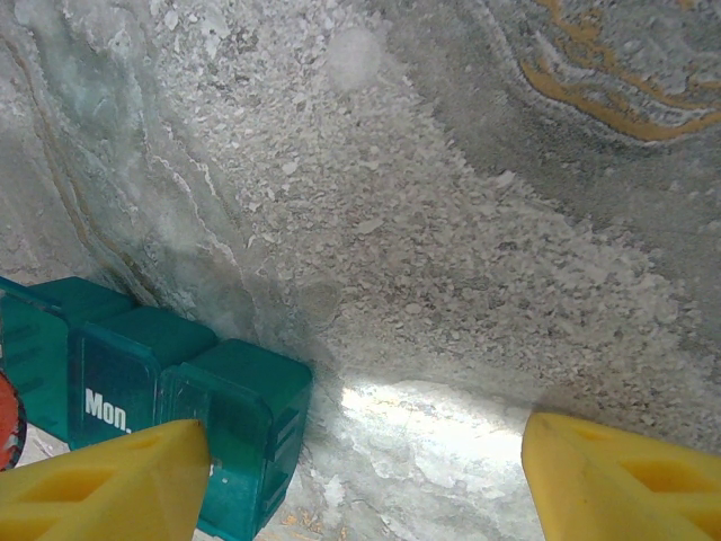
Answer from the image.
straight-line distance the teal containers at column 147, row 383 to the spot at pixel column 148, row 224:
0.045 m
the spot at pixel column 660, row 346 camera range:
0.081 m
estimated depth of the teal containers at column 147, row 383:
0.098 m
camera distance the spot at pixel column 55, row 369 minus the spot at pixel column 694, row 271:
0.035 m
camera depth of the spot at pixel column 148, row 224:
0.119 m
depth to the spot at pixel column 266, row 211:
0.105 m
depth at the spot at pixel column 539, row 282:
0.087 m
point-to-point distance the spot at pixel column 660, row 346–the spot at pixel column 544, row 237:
0.029 m
